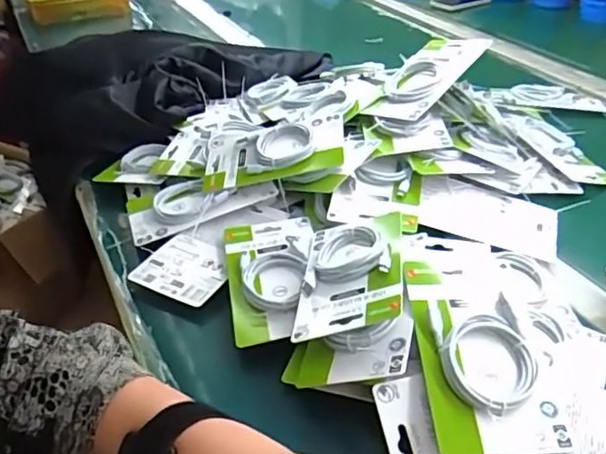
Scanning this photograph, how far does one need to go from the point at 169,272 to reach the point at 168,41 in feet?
1.702

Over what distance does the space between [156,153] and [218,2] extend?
141.0cm

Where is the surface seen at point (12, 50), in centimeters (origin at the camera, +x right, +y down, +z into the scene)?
(-94.2, -57.5, 191.2)

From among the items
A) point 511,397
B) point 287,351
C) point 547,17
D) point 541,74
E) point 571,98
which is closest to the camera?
point 511,397

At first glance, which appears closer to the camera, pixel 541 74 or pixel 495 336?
pixel 495 336

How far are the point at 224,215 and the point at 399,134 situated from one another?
237 mm

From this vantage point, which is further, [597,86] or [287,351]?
[597,86]

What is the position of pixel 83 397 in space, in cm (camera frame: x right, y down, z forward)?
(-11.8, 9.2, 31.6)

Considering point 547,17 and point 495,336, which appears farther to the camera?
point 547,17

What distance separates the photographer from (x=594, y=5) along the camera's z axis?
4.461 ft

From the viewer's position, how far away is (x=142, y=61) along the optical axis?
977mm

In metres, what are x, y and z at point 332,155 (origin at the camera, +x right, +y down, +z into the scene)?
(0.035, -0.086, 0.699)

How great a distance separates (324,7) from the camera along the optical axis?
1868mm

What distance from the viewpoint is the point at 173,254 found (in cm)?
66.4

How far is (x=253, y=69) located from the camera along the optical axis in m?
1.017

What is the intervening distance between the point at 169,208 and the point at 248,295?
0.673 ft

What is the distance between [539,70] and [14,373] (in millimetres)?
1072

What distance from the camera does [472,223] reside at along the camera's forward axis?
665 millimetres

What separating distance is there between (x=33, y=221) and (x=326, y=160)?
1.029m

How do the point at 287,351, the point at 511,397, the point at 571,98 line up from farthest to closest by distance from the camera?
the point at 571,98
the point at 287,351
the point at 511,397

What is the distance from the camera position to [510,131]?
78.1cm

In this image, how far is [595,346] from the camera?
518mm

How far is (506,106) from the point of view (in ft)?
2.906
